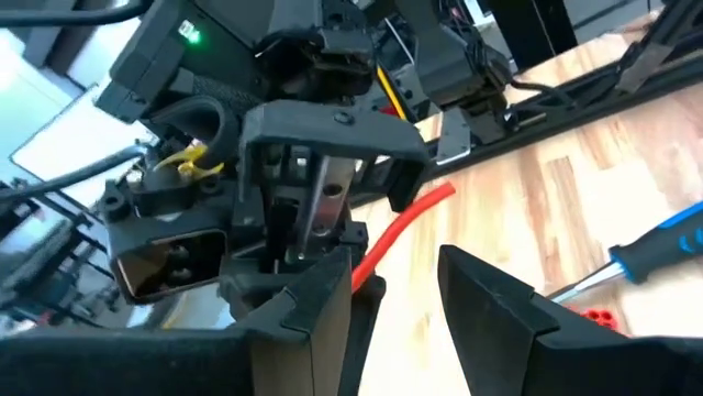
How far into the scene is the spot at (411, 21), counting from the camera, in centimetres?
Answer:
roughly 39.4 cm
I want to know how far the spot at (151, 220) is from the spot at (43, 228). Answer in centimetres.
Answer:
roughly 371.8 cm
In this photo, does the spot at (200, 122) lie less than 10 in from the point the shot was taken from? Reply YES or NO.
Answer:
YES
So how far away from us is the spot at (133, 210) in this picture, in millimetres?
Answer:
roughly 145 mm
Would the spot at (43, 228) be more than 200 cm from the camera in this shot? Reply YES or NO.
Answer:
YES
